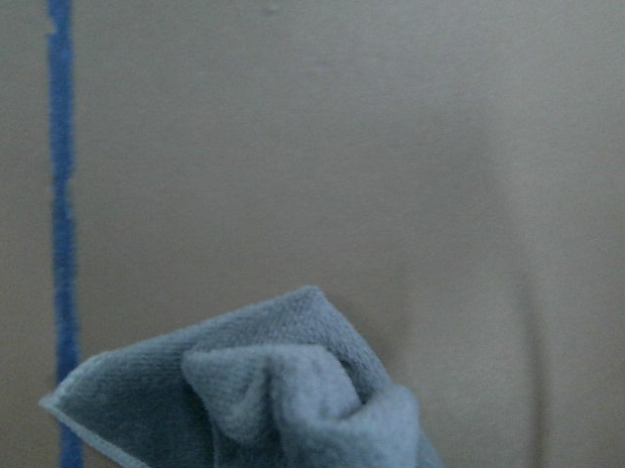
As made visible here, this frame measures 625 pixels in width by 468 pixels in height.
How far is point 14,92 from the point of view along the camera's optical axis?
19.2cm

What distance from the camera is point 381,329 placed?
19.3 cm

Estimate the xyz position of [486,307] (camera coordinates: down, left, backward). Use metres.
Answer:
(0.031, -0.073, -0.193)

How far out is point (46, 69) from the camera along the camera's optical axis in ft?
0.63

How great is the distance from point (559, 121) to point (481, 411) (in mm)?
126

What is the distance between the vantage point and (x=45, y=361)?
0.640 feet

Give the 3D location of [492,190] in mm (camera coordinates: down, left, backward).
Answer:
(-18, -75, -191)

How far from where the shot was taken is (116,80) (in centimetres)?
19.1

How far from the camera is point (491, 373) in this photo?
0.19 meters

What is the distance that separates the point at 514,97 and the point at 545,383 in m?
0.12

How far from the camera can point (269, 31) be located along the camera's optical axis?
19.0 cm

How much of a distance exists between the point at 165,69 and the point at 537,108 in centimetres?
15.5

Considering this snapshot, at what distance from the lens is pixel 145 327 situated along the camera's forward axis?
0.634 feet

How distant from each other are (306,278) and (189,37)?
0.11 m

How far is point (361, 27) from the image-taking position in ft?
0.62

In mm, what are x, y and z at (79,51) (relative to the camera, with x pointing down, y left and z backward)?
(-76, 97, -191)

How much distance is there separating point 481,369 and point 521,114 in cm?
10.8

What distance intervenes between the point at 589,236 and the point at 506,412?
0.08m
